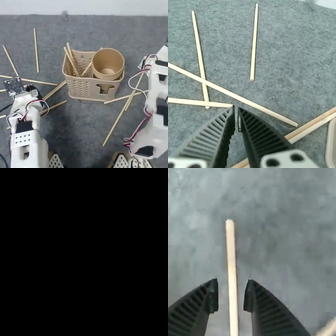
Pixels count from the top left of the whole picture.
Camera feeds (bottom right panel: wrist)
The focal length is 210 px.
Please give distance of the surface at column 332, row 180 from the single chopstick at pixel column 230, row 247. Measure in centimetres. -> About 8.5 centimetres.
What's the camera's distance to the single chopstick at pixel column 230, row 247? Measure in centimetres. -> Looks like 15.5 centimetres.
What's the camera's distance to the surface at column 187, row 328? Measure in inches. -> That's 3.4 inches.
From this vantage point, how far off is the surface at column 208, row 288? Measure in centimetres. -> The camera is 11.7 centimetres from the surface at column 208, row 288.
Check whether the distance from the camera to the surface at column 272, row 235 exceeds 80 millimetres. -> yes
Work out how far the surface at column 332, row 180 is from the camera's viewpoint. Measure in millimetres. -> Around 151 millimetres.
